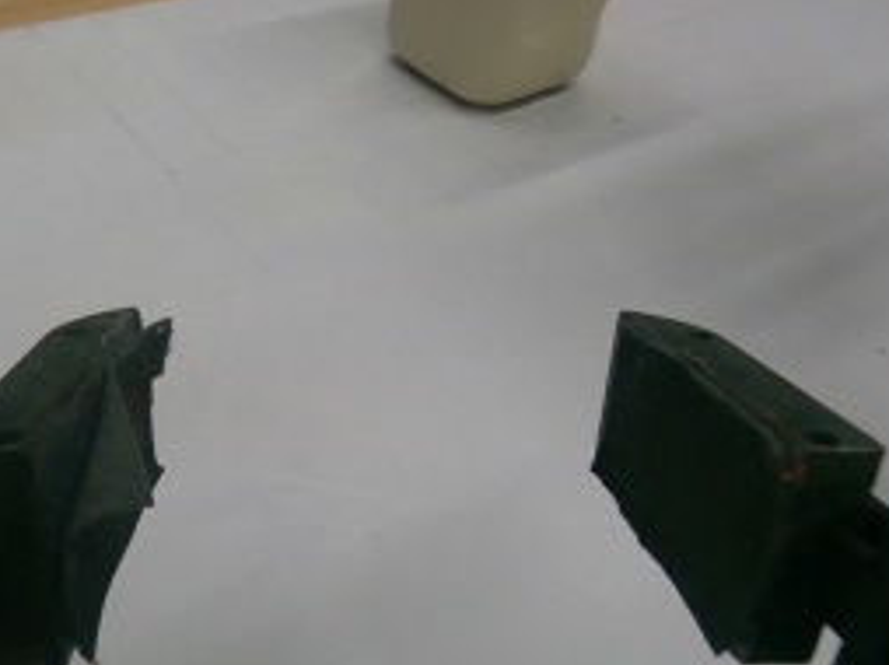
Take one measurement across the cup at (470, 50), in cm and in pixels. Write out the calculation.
Real size: about 9.1 cm
Edge pixels: (393, 50), (589, 50)
Size in pixels = 589 - 393 = 196 px
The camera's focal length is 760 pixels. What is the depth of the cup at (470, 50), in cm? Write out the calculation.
Depth = focal length * real size / size in pixels = 760 * 9.1 / 196 = 35.3 cm
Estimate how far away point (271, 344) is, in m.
0.245
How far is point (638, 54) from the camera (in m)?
0.406
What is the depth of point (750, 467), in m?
0.079
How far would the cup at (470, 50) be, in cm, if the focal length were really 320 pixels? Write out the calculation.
Depth = focal length * real size / size in pixels = 320 * 9.1 / 196 = 14.9 cm
